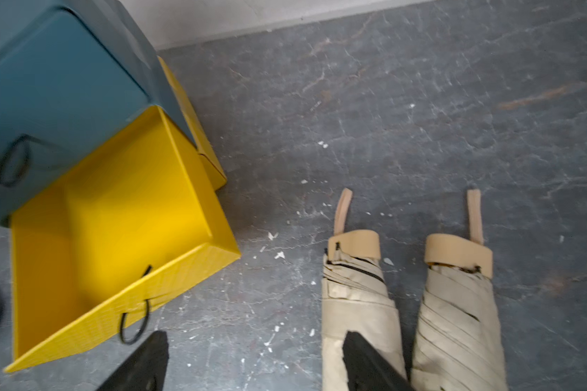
Operator: In this image, how far are the gripper's fingertips from the yellow drawer at (109, 221) (cm)? Leave out the unit.
Robot: 24
